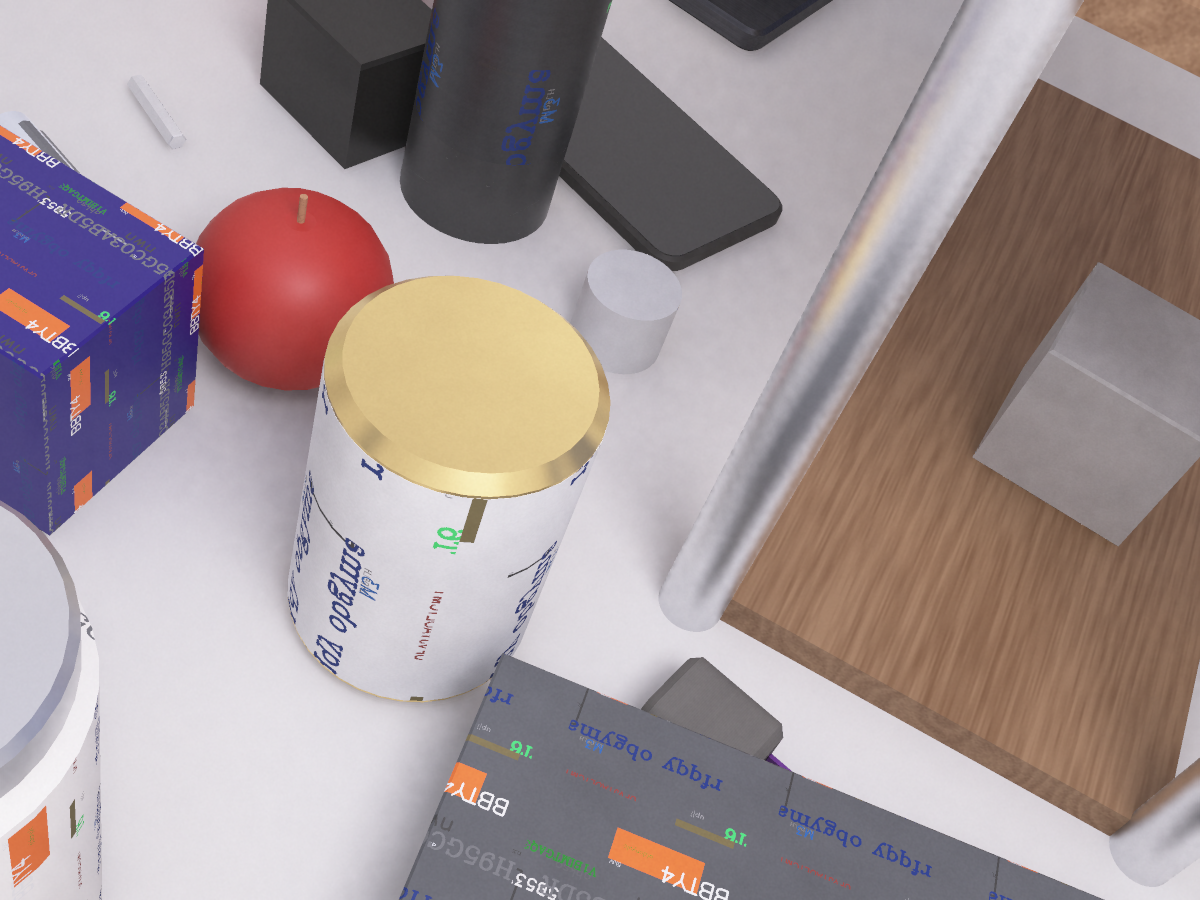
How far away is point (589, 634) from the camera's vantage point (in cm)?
46.3

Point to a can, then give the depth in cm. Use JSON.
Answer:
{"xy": [439, 482], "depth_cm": 35.0}

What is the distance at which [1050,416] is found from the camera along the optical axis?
50.9cm

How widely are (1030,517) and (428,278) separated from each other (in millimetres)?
254

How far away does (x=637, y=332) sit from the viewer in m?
0.52

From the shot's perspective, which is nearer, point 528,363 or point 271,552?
point 528,363

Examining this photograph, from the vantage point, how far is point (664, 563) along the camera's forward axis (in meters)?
0.49

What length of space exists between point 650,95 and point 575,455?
0.31 meters

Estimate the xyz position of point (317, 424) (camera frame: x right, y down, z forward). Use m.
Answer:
(-0.072, -0.007, 0.375)

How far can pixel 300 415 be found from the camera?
0.49m

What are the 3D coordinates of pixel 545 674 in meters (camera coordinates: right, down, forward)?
(-0.015, 0.062, 0.401)

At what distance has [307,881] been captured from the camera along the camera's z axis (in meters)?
0.39

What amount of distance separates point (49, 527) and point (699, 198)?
11.46 inches

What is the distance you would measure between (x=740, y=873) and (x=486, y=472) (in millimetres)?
125

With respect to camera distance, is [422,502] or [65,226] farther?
[65,226]

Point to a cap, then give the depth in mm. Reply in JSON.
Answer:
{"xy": [627, 309], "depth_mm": 517}

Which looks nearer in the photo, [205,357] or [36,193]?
[36,193]

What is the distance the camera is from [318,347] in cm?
45.8

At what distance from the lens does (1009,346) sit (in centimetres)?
58.3
